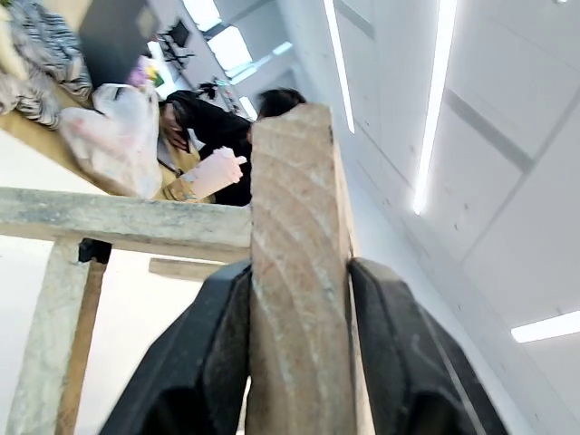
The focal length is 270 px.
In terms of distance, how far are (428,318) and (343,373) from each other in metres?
0.027

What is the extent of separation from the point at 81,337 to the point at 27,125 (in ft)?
1.554

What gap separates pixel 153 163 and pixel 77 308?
1.903 feet

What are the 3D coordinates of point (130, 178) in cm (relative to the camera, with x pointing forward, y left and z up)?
(51.5, 31.6, 11.2)

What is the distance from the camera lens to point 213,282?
0.076 m

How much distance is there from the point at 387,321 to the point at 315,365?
0.083 ft

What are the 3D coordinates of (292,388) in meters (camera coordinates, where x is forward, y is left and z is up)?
(0.074, 0.002, -0.040)

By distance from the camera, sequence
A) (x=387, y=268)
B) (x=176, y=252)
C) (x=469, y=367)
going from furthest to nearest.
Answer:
(x=176, y=252) → (x=387, y=268) → (x=469, y=367)

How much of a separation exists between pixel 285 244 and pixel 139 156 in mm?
567

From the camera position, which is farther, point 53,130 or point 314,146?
point 53,130

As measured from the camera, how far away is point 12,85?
1.248 feet

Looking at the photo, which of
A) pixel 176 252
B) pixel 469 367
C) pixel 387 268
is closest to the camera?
pixel 469 367

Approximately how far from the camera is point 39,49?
490 millimetres

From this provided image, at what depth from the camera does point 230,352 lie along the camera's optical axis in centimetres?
6.6

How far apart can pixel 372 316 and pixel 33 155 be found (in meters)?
0.502

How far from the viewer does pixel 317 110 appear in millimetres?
104

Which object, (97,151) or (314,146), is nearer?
(314,146)

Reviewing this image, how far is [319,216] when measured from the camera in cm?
8.9

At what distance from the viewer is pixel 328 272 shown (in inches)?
3.24

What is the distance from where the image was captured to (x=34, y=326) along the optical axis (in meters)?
0.118

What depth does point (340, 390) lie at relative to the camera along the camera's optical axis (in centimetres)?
7.2

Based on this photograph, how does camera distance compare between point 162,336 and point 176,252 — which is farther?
point 176,252

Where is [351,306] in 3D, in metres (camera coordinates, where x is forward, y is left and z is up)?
(0.085, -0.016, -0.021)
